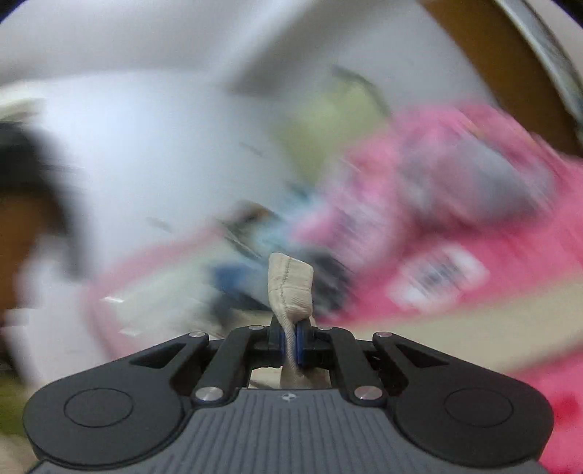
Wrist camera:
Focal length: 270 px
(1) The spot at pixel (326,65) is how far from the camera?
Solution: 97.8 in.
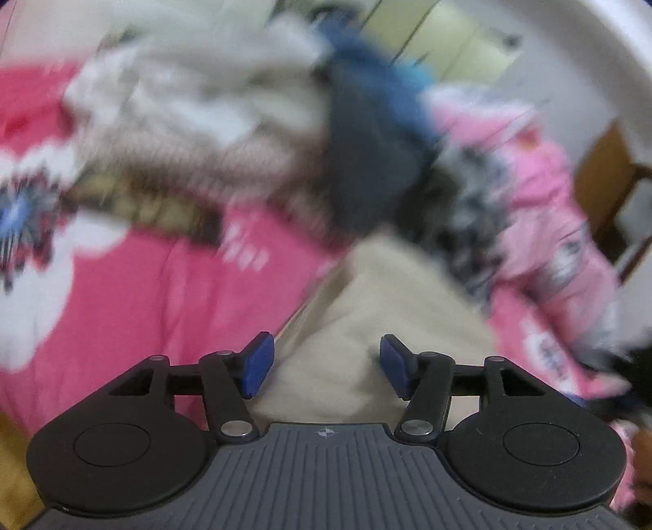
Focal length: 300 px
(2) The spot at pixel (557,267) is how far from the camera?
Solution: 27.0 in.
